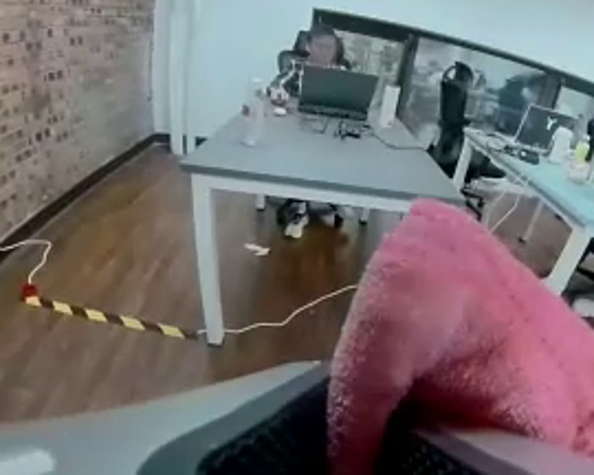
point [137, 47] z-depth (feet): 8
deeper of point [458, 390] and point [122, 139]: point [122, 139]
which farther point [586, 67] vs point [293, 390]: point [586, 67]
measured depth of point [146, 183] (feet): 8
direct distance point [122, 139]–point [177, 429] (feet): 10
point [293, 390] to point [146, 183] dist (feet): 9
